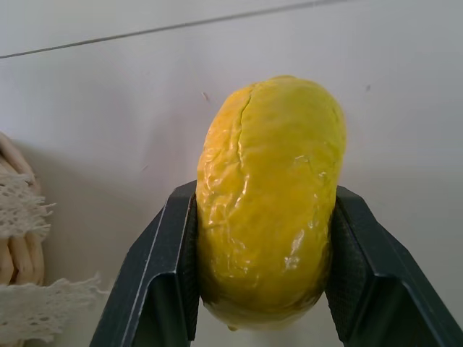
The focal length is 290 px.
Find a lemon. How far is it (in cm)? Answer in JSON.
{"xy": [268, 195], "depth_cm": 6.2}
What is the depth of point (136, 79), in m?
0.16
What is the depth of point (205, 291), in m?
0.07
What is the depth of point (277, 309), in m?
0.06
